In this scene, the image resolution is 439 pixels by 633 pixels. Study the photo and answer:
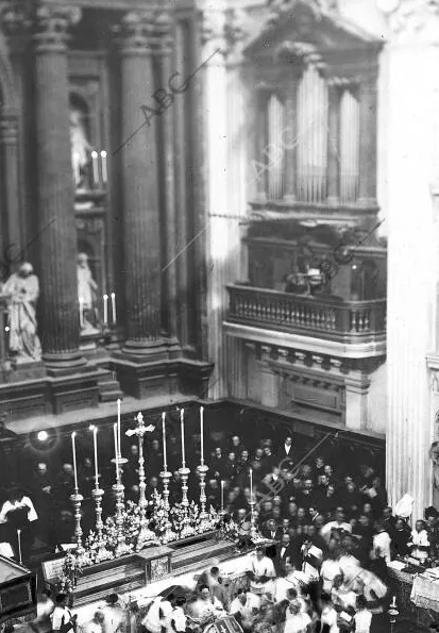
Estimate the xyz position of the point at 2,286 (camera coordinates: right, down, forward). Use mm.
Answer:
(-3197, -438, 18212)

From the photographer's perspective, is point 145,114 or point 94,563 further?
point 145,114

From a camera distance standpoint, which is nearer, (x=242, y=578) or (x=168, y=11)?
(x=242, y=578)

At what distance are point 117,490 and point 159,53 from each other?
682cm

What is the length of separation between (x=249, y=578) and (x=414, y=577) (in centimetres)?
230

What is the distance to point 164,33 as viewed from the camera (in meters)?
18.6

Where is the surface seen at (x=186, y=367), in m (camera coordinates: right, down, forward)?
(-0.51, 0.79, 19.05)

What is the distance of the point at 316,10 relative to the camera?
17.1 metres

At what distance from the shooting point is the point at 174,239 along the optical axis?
1908 centimetres

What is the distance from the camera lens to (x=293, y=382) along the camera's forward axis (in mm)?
18407

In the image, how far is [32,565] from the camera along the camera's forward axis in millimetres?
16703

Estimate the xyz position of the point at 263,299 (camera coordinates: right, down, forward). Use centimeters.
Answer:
(65, -26, 1847)

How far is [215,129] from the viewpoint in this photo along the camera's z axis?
1864 cm

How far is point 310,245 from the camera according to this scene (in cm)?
1825

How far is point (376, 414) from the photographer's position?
57.5 ft

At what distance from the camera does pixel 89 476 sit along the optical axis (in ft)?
57.9

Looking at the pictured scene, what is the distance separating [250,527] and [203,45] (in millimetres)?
7210

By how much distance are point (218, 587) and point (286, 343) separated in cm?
443

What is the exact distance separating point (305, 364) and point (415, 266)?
8.10ft

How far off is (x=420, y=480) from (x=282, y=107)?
5.78 m

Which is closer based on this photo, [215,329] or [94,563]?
[94,563]
